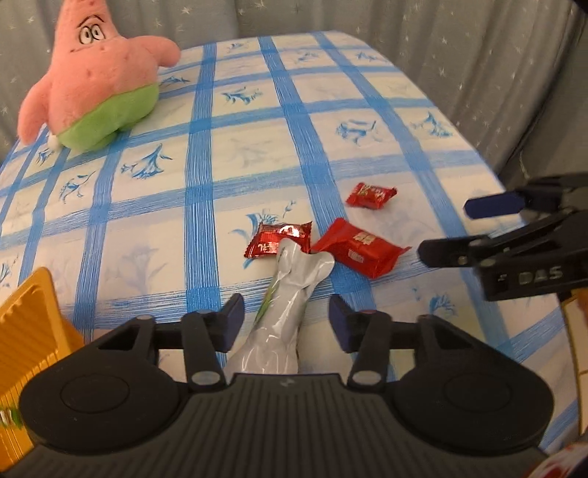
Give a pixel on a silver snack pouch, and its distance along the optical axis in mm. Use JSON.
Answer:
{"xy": [290, 302], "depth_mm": 158}

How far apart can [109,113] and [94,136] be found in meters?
0.039

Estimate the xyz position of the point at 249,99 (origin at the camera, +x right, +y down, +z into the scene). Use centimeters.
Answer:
(-5.1, -18.0, 33.8)

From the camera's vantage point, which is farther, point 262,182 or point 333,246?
point 262,182

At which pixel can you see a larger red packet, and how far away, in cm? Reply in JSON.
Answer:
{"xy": [358, 252], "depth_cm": 19.2}

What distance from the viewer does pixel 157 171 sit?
0.896 ft

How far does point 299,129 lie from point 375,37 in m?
0.551

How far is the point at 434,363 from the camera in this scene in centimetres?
6.0

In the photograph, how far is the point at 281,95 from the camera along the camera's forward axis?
34.1 cm

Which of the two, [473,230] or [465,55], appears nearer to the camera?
[473,230]

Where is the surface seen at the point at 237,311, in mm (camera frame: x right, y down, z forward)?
(-22, 36, 120)

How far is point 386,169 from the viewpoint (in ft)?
0.878

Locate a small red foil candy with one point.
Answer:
(278, 241)

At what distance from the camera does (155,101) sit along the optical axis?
323 mm

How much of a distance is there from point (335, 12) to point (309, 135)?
47.0cm

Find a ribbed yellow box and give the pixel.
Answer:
[31,320]

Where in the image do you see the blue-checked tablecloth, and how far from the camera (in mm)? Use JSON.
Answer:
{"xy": [206, 184], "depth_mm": 261}

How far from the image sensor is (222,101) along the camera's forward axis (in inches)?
13.37

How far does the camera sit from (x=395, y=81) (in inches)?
14.43

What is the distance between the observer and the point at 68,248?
0.227 meters

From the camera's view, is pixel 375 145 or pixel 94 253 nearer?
pixel 94 253

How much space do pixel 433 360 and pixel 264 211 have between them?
0.200 metres
